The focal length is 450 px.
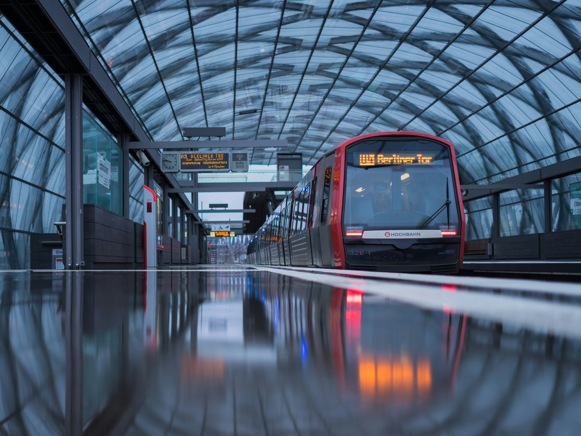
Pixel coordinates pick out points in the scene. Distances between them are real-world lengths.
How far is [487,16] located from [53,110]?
750 inches

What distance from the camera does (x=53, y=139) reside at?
20.3 m

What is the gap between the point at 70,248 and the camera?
11.1 meters

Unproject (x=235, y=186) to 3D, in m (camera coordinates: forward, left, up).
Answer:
(28.77, 3.50, 1.97)

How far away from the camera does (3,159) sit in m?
17.2

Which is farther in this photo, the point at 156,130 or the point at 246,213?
the point at 246,213

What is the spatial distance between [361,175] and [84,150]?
7639 mm

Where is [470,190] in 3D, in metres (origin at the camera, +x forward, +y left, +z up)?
(31.30, -12.33, 1.87)

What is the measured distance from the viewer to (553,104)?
23.4m

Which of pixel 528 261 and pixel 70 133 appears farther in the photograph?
pixel 528 261

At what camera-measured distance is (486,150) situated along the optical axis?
30.6m

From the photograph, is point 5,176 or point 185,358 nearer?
point 185,358

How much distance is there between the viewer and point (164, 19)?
57.2ft

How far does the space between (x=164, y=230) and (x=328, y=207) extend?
1897cm

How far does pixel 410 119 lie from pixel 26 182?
2458cm

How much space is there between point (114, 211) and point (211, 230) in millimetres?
44629

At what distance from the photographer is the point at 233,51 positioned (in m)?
22.9

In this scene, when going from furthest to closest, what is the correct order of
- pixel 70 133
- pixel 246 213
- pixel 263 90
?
1. pixel 246 213
2. pixel 263 90
3. pixel 70 133

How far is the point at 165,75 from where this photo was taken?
2153 centimetres

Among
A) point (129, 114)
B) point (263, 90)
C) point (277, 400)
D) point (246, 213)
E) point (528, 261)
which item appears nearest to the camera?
point (277, 400)

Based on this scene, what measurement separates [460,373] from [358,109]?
3323 cm

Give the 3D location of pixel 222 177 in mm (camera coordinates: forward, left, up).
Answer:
(38154, 5706, 3376)

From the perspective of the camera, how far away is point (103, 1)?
1396 cm
